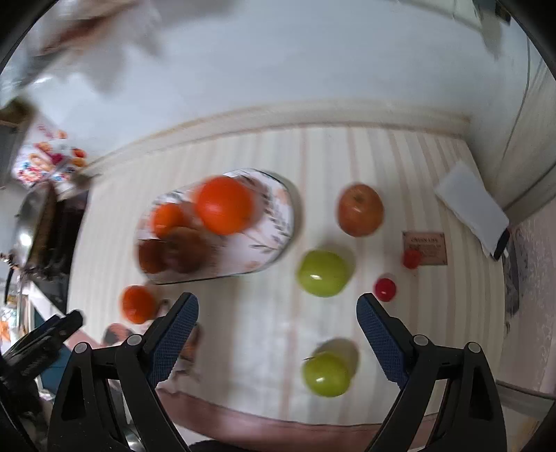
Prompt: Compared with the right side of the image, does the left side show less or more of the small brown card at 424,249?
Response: less

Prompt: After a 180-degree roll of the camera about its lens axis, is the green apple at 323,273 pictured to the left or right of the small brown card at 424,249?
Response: right

